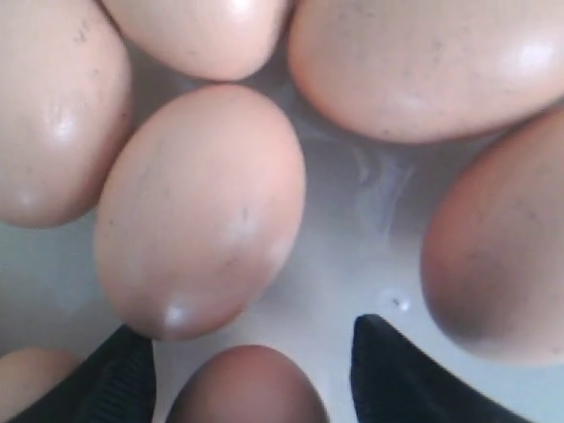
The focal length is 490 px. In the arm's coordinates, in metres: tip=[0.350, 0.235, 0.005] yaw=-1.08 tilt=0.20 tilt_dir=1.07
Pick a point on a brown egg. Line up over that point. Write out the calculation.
Brown egg: at (242, 417)
Spot straight below the gripper: (251, 355)
Gap right in the image ≈ 0.001 m
Gap up in the image ≈ 0.000 m
Image right, in the arm's axes = (cos(yaw), sin(yaw)) = (cos(-1.08), sin(-1.08)) = (0.471, -0.882)
Image up, in the arm's axes = (-sin(yaw), cos(yaw)) = (0.882, 0.471)
Move = gap right * image right + gap up * image up = 0.001 * (0.471, -0.882) + 0.000 * (0.882, 0.471) = (0.000, -0.001) m
Goal = tip + move = (0.350, 0.235) + (0.000, -0.001) = (0.350, 0.234) m
Length of the move = sqrt(0.000^2 + (-0.001)^2) = 0.001 m
Lined up already (within 0.02 m)? 0.001 < 0.02, so yes
